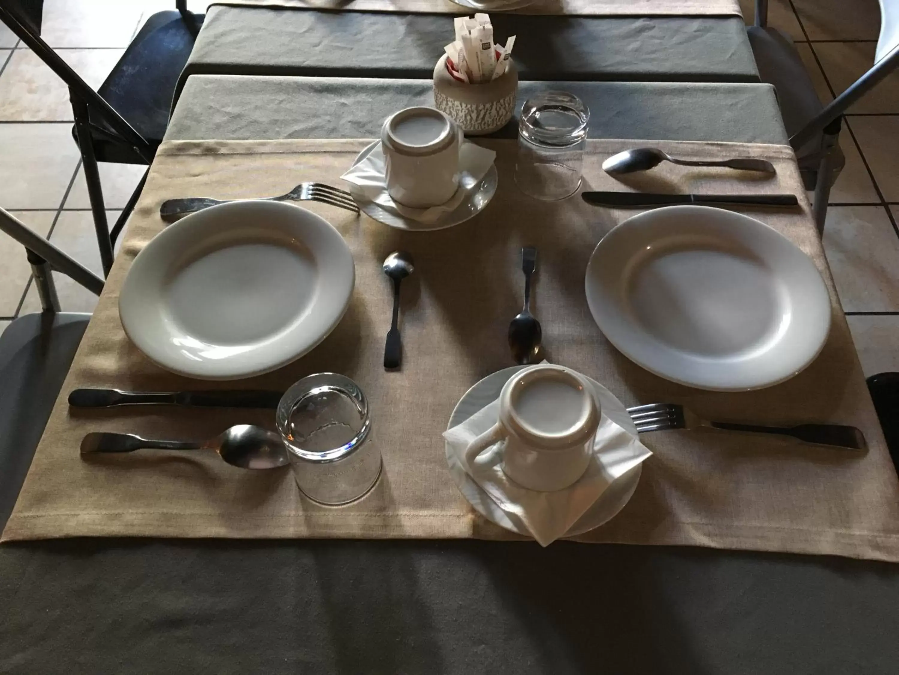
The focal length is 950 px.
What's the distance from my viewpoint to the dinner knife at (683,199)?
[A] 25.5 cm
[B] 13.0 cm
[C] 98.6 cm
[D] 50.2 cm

C

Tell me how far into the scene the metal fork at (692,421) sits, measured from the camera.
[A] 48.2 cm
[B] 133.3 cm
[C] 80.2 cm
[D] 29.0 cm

C

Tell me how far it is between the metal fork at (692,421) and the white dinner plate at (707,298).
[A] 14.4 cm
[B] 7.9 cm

A

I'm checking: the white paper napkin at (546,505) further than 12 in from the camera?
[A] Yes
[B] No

A

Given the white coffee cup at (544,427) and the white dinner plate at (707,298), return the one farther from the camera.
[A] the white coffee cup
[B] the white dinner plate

B

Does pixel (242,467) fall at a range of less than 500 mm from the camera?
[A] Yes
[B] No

B

